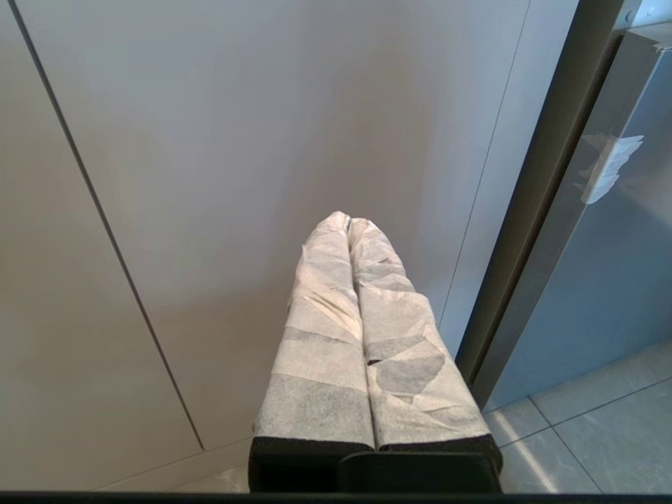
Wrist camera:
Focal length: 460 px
Locate a beige cabinet door and estimate the distance from the camera (inches). -> (x=209, y=141), 16.7 inches
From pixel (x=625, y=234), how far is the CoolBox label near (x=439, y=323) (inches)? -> CoolBox label not visible
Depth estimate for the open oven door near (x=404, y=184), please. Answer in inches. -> no open oven door in view
